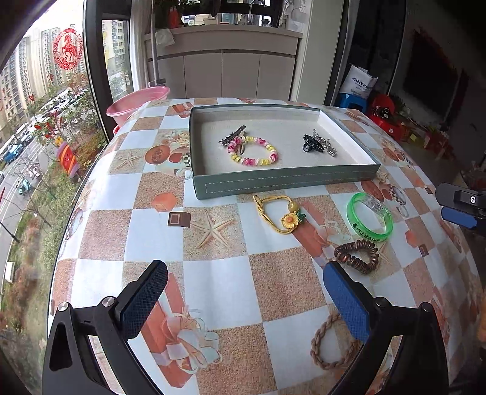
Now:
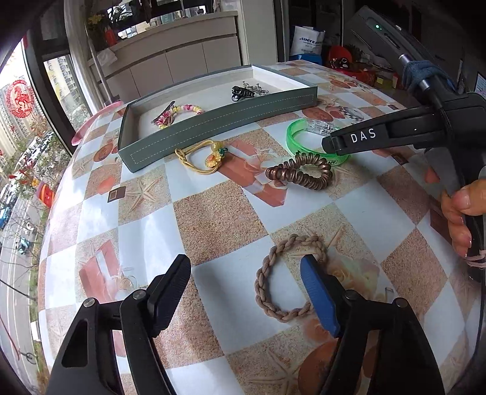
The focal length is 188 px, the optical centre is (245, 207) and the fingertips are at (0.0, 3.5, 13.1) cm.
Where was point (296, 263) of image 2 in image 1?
[341, 330]
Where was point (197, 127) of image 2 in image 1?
[277, 178]
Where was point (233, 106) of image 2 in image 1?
[312, 168]
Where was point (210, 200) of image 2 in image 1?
[284, 262]
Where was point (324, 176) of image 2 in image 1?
[372, 263]
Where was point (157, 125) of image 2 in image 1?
[228, 151]
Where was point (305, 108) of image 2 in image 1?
[363, 180]
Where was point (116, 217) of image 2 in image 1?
[181, 249]
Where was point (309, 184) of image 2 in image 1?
[361, 269]
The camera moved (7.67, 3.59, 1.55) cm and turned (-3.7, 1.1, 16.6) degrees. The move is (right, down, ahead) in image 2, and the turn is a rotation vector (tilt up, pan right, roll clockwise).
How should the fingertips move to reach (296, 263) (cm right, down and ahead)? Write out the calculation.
In image 1: (341, 330)
Lens distortion: too large to triangulate
Depth ≈ 12.1 cm
Right of the camera ≈ 3.5 cm
Down from the camera ≈ 3.8 cm
Offset = (right, down, depth) - fingertips = (3.5, 3.8, 12.1) - (0.0, 3.5, 13.1) = (3.5, 0.3, -1.0) cm
Would closing now pinch that exact spot? maybe
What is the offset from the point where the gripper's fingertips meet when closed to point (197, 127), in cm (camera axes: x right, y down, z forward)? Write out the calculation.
In image 1: (277, 178)
Lens distortion: too large to triangulate
Depth ≈ 19.8 cm
Right of the camera ≈ -5.5 cm
Down from the camera ≈ -9.3 cm
Offset = (right, down, depth) - fingertips = (-5.5, -9.3, 19.8) - (0.0, 3.5, 13.1) = (-5.5, -12.8, 6.7) cm
Would closing now pinch that exact spot? no
